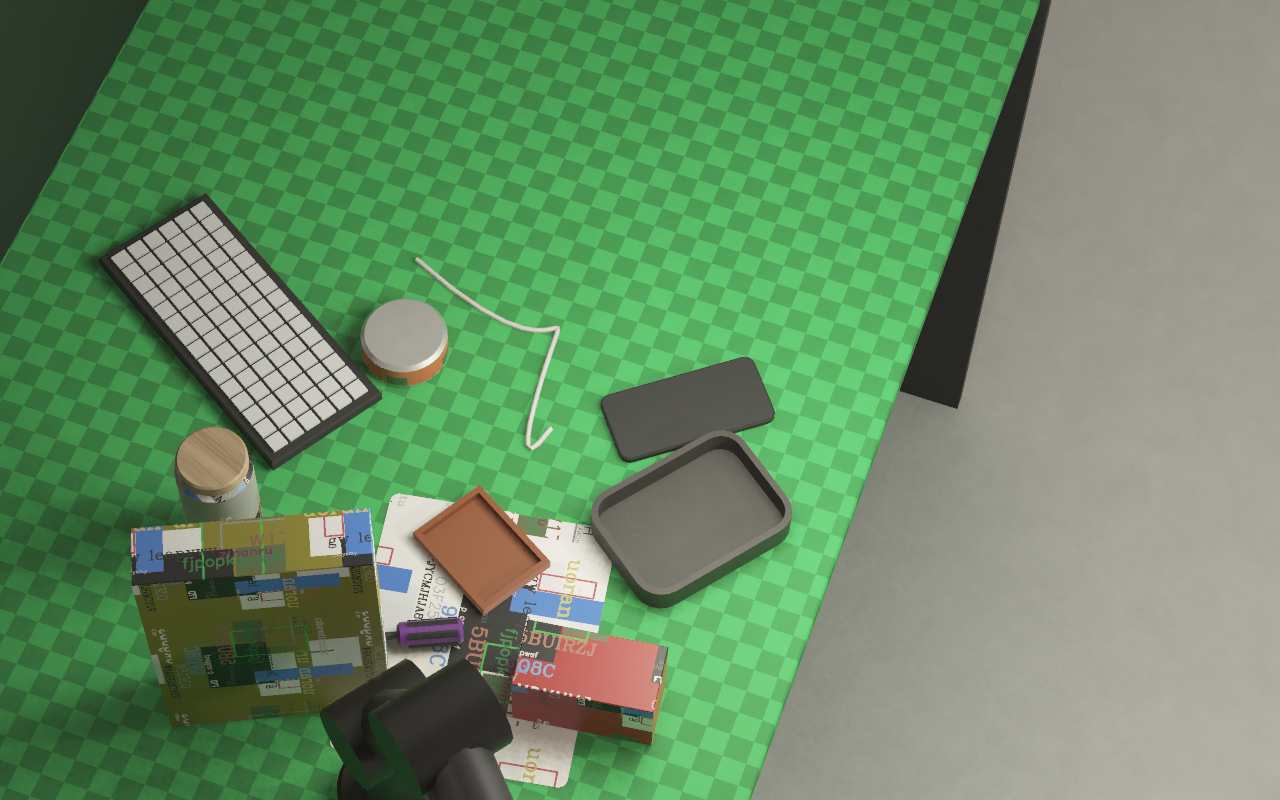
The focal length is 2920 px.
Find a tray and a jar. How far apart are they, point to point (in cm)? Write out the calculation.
Tray: at (481, 549), depth ≈ 276.6 cm
Jar: at (216, 477), depth ≈ 263.0 cm
Gap across the image ≈ 24.2 cm
Depth gap = 276.6 − 263.0 = 13.6 cm
Distance = √(gap across the image² + depth gap²) = √(24.2² + 13.6²) = 27.8 cm
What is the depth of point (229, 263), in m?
2.909
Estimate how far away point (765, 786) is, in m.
3.602
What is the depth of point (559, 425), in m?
2.841
